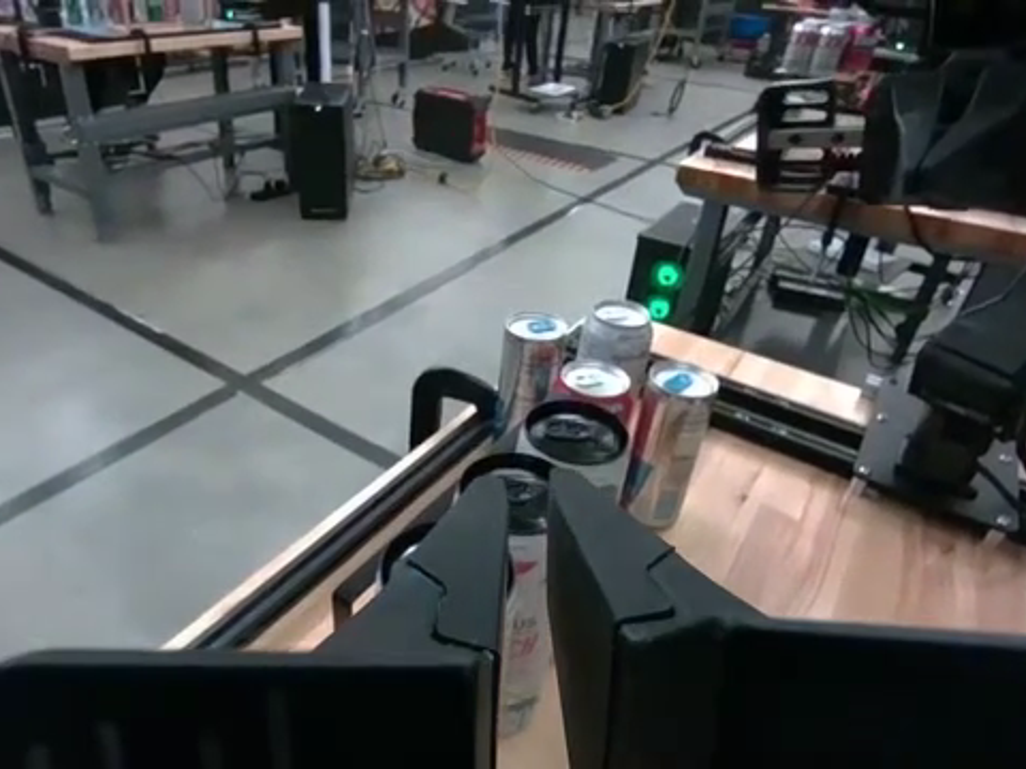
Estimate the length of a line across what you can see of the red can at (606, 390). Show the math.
Real span ~ 6.2 cm
Edge pixels: (562, 369), (633, 403)
Apparent span = sqrt((633 - 562)**2 + (403 - 369)**2) = 79 px
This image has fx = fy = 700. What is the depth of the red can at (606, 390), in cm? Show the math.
Depth = focal length * real span / apparent span = 700 * 6.2 / 79 = 54.9 cm
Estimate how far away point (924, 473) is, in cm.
61.6
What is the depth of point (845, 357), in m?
2.463
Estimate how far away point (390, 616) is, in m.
0.063
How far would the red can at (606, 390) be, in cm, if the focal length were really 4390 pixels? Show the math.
Depth = focal length * real span / apparent span = 4390 * 6.2 / 79 = 344.5 cm
